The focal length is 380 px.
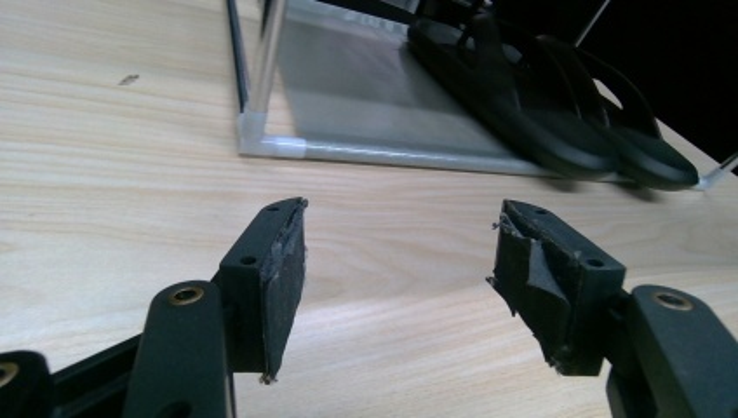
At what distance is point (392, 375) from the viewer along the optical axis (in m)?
0.14

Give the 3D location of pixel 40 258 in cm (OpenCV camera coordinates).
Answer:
(-11.7, 1.7, 13.3)

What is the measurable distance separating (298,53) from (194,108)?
0.396ft

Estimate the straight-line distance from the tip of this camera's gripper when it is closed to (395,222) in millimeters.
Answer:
94

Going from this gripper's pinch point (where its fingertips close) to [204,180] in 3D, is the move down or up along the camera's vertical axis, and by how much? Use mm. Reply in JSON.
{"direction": "up", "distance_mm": 22}

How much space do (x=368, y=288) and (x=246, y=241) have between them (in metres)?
0.10

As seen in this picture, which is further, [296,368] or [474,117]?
[474,117]

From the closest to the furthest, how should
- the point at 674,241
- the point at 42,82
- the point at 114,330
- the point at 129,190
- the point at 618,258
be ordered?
the point at 114,330, the point at 129,190, the point at 42,82, the point at 618,258, the point at 674,241

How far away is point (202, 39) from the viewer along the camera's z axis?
0.28 meters

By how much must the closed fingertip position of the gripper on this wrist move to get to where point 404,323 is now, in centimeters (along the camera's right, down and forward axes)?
(0.6, 4.2, 4.9)

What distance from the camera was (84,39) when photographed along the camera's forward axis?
0.769 feet

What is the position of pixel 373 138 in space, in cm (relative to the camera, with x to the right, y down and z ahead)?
(0.3, -4.7, 25.2)

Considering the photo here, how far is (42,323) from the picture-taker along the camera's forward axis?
12.0 centimetres

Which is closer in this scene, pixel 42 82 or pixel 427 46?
pixel 42 82

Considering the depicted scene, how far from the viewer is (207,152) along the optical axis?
7.84 inches

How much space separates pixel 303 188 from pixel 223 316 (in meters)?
0.14

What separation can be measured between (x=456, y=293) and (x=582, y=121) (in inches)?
9.11

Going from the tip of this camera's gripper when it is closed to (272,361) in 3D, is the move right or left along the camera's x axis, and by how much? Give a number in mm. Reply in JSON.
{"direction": "left", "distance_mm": 29}

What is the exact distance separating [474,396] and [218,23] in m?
0.33

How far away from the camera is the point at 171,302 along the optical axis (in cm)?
6.4

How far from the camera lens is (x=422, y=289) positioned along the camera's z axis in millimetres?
180

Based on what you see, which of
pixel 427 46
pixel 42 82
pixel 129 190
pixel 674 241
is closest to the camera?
pixel 129 190

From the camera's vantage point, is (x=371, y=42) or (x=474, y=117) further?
(x=371, y=42)

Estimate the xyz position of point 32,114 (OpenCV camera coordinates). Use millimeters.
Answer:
(-160, -45, 179)

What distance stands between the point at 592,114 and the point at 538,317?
0.32m

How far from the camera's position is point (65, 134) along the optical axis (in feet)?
0.58

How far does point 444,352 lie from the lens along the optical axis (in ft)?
0.52
